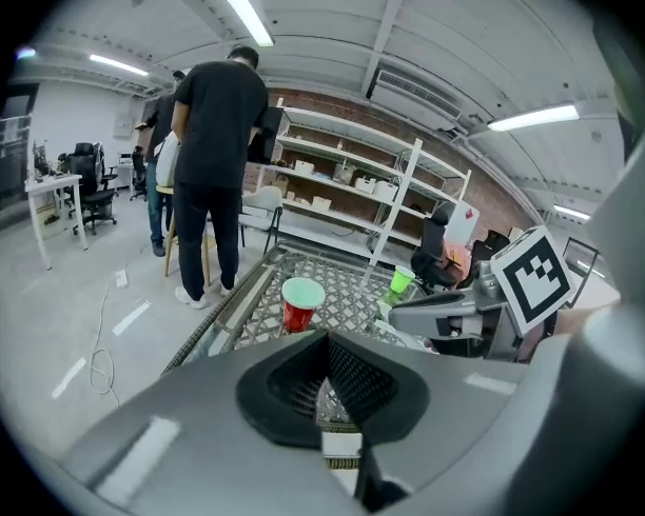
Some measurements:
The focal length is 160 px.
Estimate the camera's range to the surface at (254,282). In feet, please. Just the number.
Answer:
1.3
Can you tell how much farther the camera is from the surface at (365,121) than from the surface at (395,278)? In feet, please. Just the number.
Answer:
5.3
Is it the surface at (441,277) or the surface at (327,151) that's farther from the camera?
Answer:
surface at (327,151)
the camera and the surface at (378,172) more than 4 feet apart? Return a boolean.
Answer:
true
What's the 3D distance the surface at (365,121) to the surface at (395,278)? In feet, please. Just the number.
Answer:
9.6
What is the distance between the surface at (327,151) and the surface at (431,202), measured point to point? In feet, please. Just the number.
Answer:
7.0
